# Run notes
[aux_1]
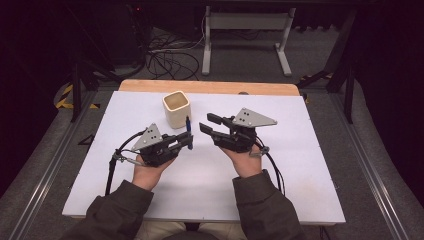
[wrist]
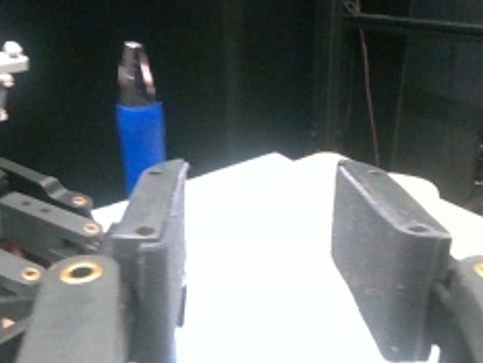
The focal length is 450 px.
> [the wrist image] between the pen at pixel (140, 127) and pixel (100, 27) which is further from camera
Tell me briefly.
It would be pixel (100, 27).
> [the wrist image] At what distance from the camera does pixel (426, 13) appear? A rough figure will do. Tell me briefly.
It's roughly 1.35 metres from the lens.
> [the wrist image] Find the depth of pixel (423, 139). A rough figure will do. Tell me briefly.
Somewhere near 1.52 metres.
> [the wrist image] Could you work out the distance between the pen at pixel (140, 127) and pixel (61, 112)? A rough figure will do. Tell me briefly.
Somewhere around 0.98 metres.
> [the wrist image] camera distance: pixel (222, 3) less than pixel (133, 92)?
no
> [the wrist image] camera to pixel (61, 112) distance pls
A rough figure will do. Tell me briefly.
Roughly 1.00 metres.
